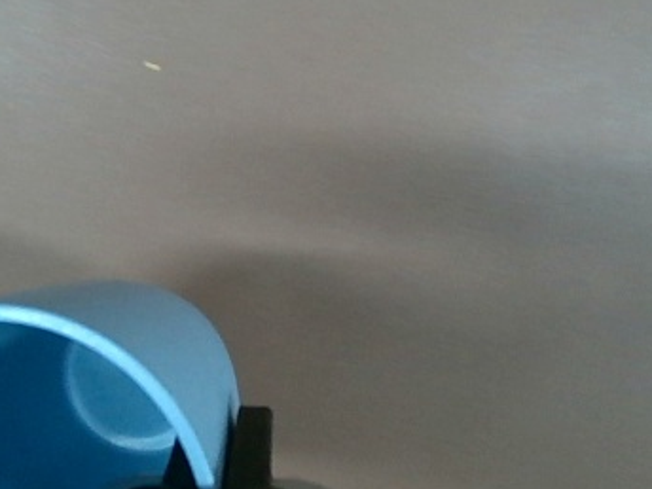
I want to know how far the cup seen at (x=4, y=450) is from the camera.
About 190 millimetres.
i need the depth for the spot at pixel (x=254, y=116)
About 265 millimetres.
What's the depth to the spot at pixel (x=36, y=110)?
About 252 millimetres.
